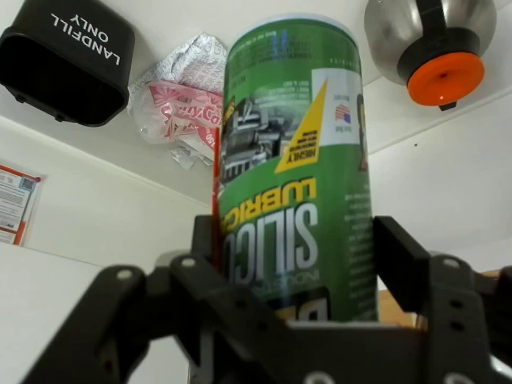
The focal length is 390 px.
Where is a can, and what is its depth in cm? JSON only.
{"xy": [291, 185], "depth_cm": 14.1}
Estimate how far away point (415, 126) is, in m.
0.67
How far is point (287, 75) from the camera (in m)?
0.15
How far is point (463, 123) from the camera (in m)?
0.62
